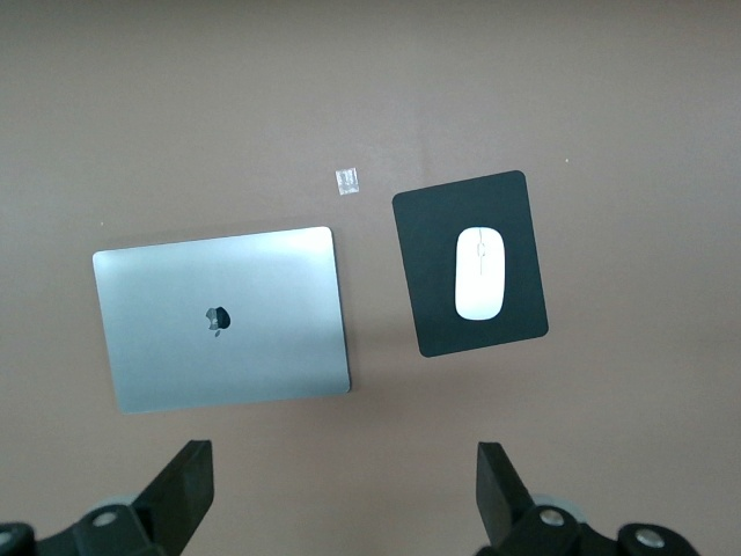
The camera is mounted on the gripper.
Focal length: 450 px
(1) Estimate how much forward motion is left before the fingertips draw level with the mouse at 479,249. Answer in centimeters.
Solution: Only counting the approach direction, the mouse at 479,249 is forward of the fingertip plane by 39.2 centimeters.
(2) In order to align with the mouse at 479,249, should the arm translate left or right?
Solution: Relative to the gripper, the mouse at 479,249 is on the right.
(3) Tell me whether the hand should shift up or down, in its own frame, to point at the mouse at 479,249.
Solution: In the gripper frame, the vertical direction toward the mouse at 479,249 is up.
